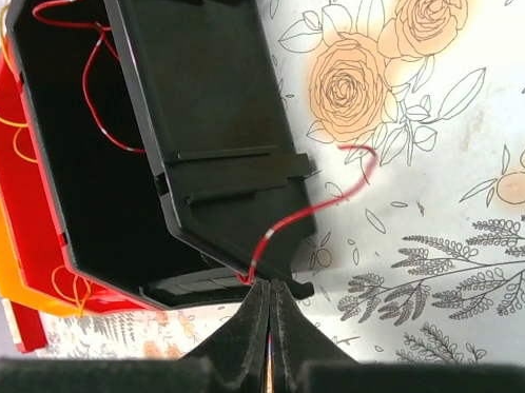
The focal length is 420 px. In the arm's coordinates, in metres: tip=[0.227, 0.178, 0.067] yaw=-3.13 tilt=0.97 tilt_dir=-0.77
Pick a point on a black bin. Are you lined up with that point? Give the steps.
Black bin: at (107, 192)
Spot straight below the gripper: (359, 259)
Gap right in the image ≈ -0.134 m
Gap up in the image ≈ 0.022 m
Image right, in the arm's axes = (cos(yaw), sin(yaw)) = (cos(-3.13), sin(-3.13)) = (-1.000, -0.012)
Image up, in the arm's axes = (-sin(yaw), cos(yaw)) = (0.012, -1.000)
Move = gap right × image right + gap up × image up = -0.134 × (-1.000, -0.012) + 0.022 × (0.012, -1.000) = (0.134, -0.020) m
Target = tip + move = (0.227, 0.178) + (0.134, -0.020) = (0.361, 0.158) m
Distance to move = √(0.134² + (-0.020)²) = 0.135 m
Lined up (within 0.02 m)? 0.135 ≥ 0.02, so no
